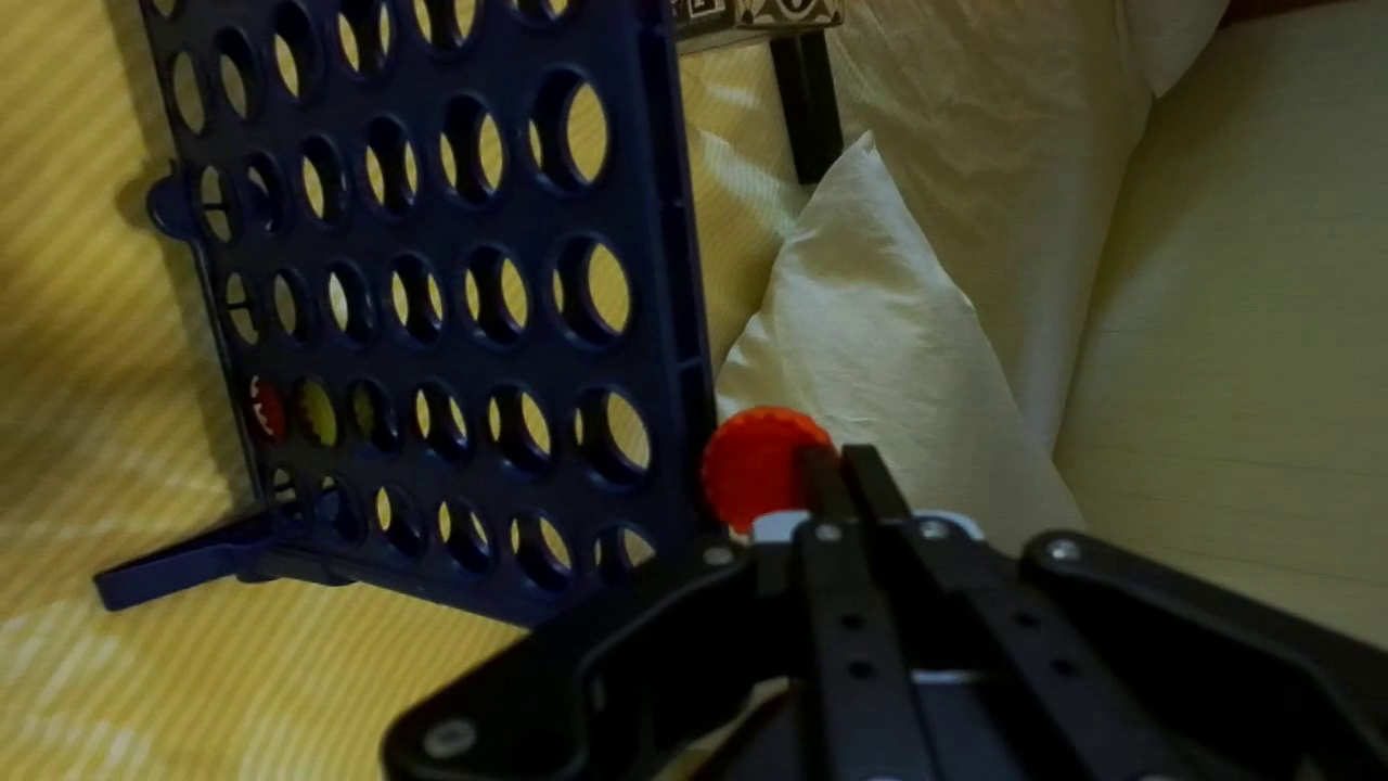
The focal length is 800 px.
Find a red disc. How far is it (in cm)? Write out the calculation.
Pixel: (749, 453)
Endpoints: (705, 490), (827, 434)
Apparent span = √((827 − 705)² + (490 − 434)²) = 134 px
Real span ≈ 3.0 cm
Distance from the camera = focal length × real span / apparent span = 800 × 3.0 / 134 = 17.9 cm
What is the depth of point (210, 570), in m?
0.307
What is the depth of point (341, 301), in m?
0.244
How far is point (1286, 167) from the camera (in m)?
1.302
